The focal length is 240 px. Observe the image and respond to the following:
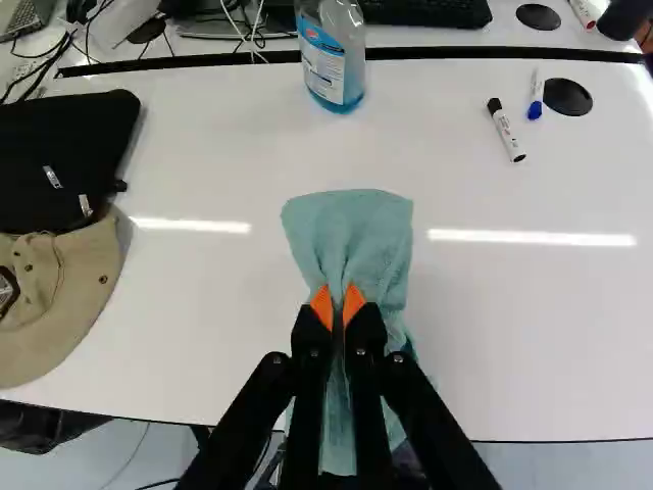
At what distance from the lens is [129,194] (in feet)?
1.252

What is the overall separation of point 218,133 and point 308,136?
15.5 cm

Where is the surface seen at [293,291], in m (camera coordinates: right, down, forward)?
(-0.056, 0.049, 0.320)

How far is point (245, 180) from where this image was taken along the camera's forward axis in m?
0.379

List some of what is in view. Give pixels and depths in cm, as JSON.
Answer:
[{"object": "folded green cloth towel", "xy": [352, 240], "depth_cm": 15.6}]

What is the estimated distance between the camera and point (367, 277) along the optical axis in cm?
15.4

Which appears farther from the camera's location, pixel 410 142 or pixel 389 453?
pixel 410 142

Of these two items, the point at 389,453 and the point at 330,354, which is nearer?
the point at 389,453

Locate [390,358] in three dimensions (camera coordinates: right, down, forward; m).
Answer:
(0.028, 0.055, 0.127)

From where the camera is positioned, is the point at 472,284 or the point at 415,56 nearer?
the point at 472,284

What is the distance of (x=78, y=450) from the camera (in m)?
0.918

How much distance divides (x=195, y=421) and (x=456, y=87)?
63.1 centimetres

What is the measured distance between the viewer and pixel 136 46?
488mm

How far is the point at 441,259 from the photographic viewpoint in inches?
12.77

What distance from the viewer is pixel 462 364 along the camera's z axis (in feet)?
0.926

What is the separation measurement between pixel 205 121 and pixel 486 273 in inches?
19.90

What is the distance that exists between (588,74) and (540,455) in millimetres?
1177

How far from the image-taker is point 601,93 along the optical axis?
404 millimetres
